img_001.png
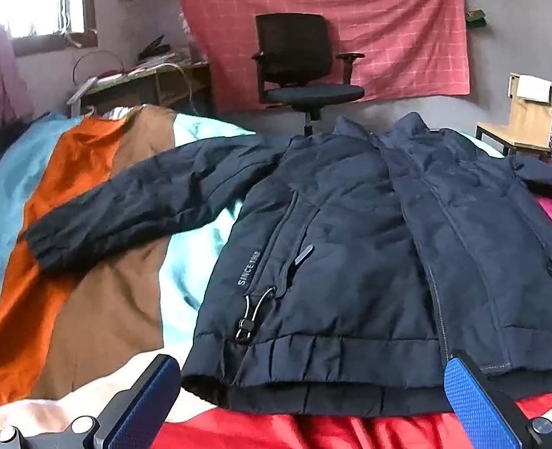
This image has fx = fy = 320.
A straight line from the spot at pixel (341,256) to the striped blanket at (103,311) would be 27.1 centimetres long.
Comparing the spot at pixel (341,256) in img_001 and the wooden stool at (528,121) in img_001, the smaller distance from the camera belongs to the spot at pixel (341,256) in img_001.
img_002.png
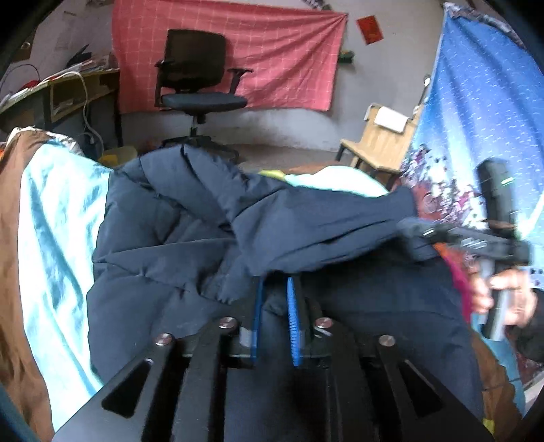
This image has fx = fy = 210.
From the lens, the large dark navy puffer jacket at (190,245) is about 18.7 centimetres away.
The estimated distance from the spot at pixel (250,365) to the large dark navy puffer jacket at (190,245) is 14.4 centimetres.
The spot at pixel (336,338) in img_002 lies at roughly 6.7 centimetres from the camera.
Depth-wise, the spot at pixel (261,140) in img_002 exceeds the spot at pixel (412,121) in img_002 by 85.7 centimetres.
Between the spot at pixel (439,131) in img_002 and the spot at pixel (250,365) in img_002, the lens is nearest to the spot at pixel (250,365) in img_002.
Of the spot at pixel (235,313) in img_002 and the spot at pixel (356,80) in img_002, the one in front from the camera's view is the spot at pixel (235,313) in img_002.
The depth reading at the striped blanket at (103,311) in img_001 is 31.4 centimetres.
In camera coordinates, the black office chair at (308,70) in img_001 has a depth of 175.3 centimetres.
